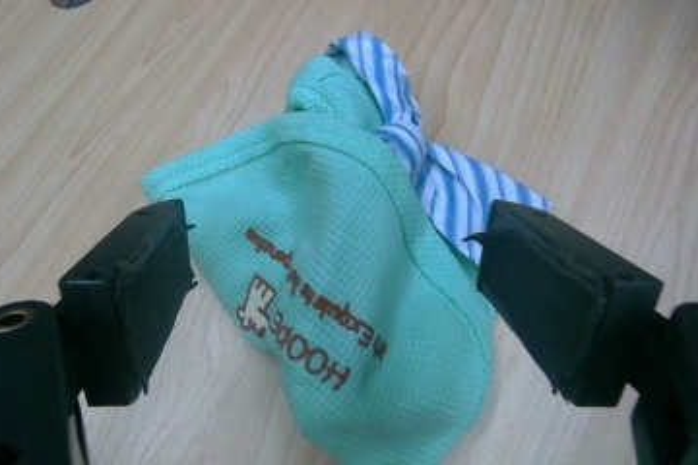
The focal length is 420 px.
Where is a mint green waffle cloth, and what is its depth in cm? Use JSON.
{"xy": [334, 272], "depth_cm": 15.0}
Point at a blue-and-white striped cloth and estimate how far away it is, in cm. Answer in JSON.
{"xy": [456, 183], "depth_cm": 18.6}
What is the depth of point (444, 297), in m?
0.167
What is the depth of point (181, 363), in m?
0.191
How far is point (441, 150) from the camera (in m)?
0.190
